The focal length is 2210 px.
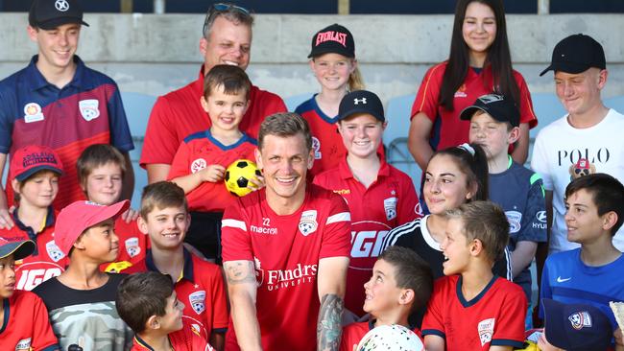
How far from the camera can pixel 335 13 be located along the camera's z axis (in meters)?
17.7

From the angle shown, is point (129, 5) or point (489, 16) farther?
point (129, 5)

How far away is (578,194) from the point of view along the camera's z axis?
39.1 feet

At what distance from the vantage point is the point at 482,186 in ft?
39.3

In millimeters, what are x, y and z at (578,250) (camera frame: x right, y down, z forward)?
(1441, 408, 11980)

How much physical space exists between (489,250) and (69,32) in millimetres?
3647

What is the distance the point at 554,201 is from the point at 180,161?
2367 millimetres

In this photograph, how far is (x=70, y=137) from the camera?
13.5m

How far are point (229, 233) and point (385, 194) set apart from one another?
1.68 m

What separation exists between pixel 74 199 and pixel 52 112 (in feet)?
1.91

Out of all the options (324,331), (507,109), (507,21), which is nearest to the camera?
(324,331)

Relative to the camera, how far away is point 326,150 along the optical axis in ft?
44.5

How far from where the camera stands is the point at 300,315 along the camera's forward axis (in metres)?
11.4

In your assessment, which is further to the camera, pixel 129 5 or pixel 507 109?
pixel 129 5

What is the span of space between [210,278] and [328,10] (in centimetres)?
614

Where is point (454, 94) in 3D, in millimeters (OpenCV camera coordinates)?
(884, -503, 13725)

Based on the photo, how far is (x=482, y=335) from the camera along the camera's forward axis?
1069 cm

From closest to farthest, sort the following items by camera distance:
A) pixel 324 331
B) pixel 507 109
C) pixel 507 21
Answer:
pixel 324 331
pixel 507 109
pixel 507 21

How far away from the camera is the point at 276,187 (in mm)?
11066

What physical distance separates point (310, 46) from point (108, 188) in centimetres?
436

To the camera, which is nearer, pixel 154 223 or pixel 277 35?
pixel 154 223

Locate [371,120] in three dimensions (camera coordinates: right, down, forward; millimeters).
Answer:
(338, -316, 12687)

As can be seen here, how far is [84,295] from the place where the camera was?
36.8 feet
